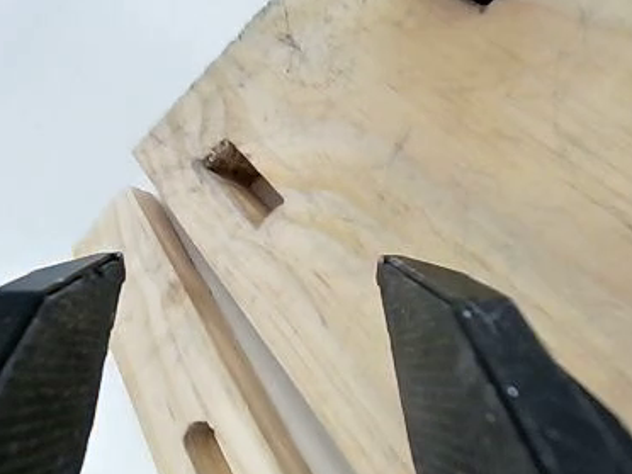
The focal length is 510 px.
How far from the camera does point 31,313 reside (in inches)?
2.51

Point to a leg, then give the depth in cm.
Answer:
[194,439], 17.1 cm

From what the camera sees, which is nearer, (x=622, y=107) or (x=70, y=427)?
(x=70, y=427)

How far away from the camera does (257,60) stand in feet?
0.64

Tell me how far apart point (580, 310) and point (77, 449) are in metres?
0.11

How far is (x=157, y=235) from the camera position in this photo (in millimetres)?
204

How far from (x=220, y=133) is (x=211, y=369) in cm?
8.9

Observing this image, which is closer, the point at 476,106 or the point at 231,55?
the point at 476,106

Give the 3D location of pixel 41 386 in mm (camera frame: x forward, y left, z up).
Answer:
(63, 36, -20)

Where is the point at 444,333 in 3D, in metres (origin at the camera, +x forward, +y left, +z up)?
(0.073, -0.017, -0.013)

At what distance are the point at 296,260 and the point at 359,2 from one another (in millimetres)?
89

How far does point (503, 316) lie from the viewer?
0.07 metres

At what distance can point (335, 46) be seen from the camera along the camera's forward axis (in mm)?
175

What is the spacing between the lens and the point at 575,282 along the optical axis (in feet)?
0.40

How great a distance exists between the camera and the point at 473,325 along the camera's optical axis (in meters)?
0.07

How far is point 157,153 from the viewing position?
218 mm

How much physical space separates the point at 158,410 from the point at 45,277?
4.70 inches

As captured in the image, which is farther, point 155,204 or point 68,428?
point 155,204
